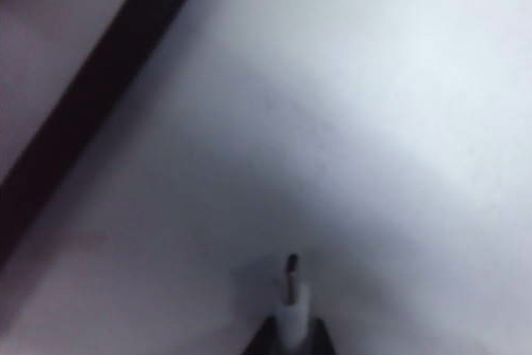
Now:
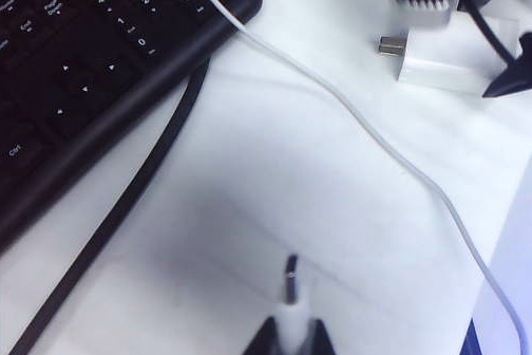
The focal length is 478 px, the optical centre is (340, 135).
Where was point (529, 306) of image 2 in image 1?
out of view
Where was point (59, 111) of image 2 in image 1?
out of view
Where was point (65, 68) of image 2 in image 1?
out of view
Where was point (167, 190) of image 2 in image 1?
[219, 72]
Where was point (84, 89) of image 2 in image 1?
out of view
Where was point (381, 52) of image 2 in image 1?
out of view
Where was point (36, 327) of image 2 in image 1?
out of view
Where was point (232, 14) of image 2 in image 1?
out of view
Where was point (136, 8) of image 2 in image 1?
out of view
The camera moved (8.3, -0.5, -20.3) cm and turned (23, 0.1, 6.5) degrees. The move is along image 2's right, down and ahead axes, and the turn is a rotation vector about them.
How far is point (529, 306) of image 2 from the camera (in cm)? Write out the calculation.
In image 1: out of view, so can't triangulate
Depth by eye ≈ 32.2 cm
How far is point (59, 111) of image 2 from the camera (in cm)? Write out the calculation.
In image 1: out of view, so can't triangulate
Depth by eye ≈ 27.8 cm
